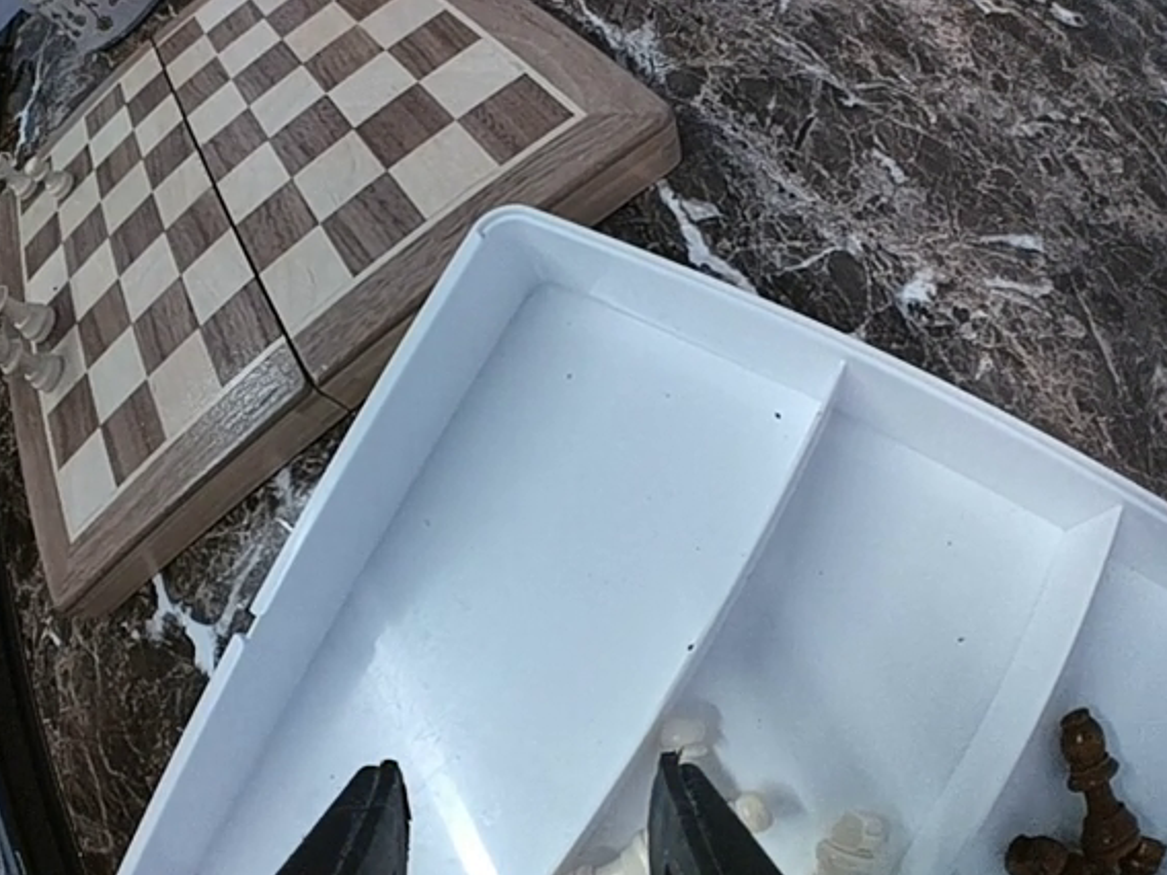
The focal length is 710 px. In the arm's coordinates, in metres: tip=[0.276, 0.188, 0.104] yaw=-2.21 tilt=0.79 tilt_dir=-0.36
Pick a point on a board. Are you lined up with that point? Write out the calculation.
Board: at (300, 196)
Where the gripper would land, going straight down: (621, 731)
Gap right in the picture ≈ -0.105 m
Gap up in the picture ≈ 0.178 m
Picture right, in the arm's axes = (cos(yaw), sin(yaw)) = (cos(-2.21), sin(-2.21)) = (-0.597, -0.803)
Picture up, in the arm's axes = (-sin(yaw), cos(yaw)) = (0.803, -0.597)
Move = gap right * picture right + gap up * picture up = -0.105 * (-0.597, -0.803) + 0.178 * (0.803, -0.597) = (0.206, -0.022) m
Target = tip + move = (0.276, 0.188) + (0.206, -0.022) = (0.482, 0.166) m
Distance to move = sqrt(0.206^2 + (-0.022)^2) = 0.207 m
Lined up (within 0.02 m)? 0.207 >= 0.02, so no
